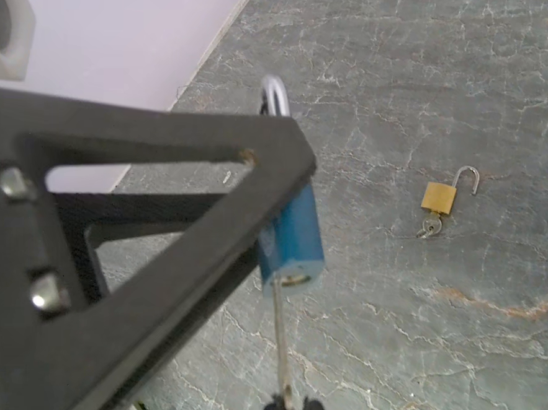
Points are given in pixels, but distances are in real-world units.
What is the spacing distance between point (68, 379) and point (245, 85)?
20.33 inches

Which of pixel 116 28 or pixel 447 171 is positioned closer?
pixel 447 171

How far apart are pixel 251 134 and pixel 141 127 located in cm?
2.6

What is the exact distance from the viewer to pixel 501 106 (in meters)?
0.377

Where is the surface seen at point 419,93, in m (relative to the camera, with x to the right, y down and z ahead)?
(0.151, -0.109, 0.423)

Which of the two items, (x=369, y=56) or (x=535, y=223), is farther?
(x=369, y=56)

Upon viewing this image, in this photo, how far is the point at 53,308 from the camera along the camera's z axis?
0.074 m

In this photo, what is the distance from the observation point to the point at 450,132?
39.1 centimetres

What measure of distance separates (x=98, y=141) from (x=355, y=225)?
332 millimetres

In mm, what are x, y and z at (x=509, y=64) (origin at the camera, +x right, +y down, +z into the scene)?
(227, -128, 390)

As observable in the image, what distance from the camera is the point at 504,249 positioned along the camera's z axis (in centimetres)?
33.0

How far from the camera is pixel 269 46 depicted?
0.563 meters

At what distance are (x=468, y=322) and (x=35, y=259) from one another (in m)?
0.324

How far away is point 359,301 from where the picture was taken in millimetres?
371

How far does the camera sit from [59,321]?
0.072m

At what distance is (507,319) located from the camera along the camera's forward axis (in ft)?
1.025

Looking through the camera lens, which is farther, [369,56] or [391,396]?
[369,56]

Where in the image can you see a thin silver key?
(281, 345)

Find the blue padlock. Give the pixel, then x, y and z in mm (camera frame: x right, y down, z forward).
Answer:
[292, 237], at (5, 7, 105)
